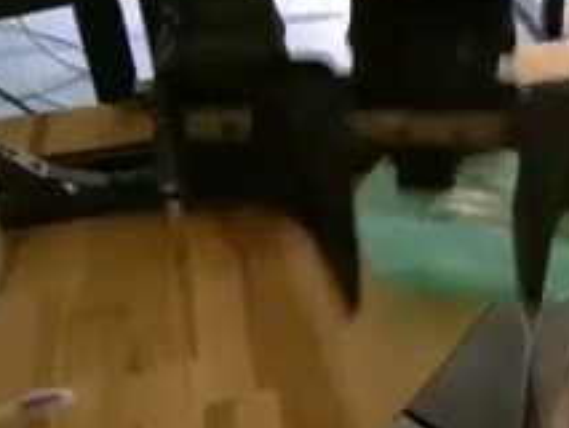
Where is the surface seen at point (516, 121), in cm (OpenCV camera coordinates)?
(8.2, -3.3, 29.8)

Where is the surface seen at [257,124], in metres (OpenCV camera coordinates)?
(-0.007, -0.030, 0.299)

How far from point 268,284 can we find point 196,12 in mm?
196

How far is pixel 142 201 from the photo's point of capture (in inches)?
28.20

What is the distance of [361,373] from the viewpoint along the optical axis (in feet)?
1.791

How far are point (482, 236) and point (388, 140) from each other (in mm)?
256

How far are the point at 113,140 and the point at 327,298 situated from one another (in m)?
0.282

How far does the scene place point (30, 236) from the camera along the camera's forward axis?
2.323 ft

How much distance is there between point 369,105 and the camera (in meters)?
0.304

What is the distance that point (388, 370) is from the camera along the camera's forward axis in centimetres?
54.5

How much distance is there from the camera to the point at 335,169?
0.275 m

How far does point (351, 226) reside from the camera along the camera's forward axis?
0.860 ft

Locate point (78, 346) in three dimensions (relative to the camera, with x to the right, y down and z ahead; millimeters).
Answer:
(-126, 84, 601)

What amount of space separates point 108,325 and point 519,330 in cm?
54.2

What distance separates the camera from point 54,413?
556 millimetres

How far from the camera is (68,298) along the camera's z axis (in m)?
0.643
